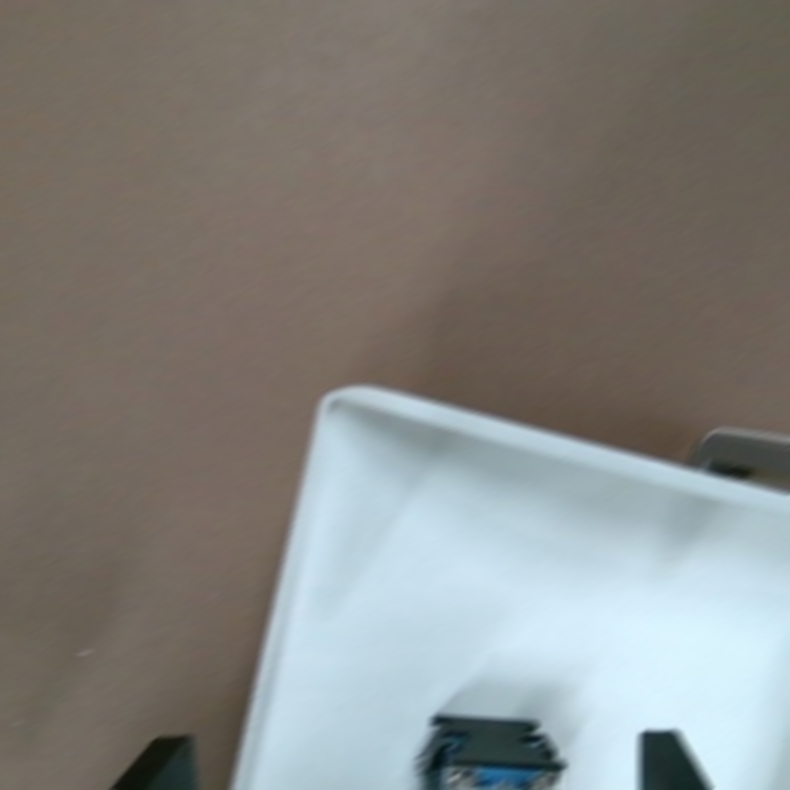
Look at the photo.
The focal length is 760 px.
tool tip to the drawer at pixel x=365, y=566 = 6 cm
